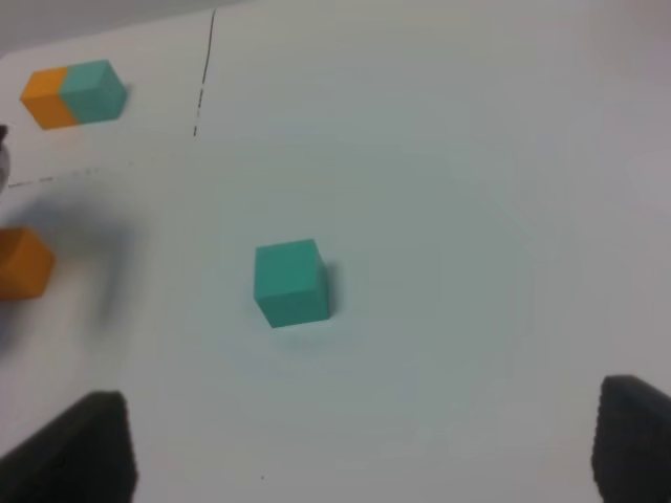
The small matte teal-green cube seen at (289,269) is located 11.4 inches from the end effector's fingertips.
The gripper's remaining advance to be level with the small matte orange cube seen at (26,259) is 13.4 inches.
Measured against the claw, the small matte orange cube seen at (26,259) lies left.
